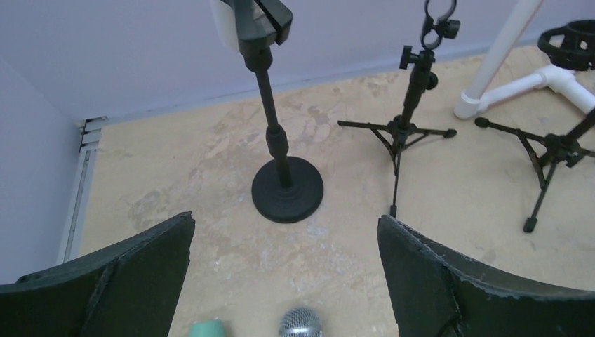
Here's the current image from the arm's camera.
Prompt: What forward advance puts the fingertips level with the stand at (288, 190)?
Response: 19.5 centimetres

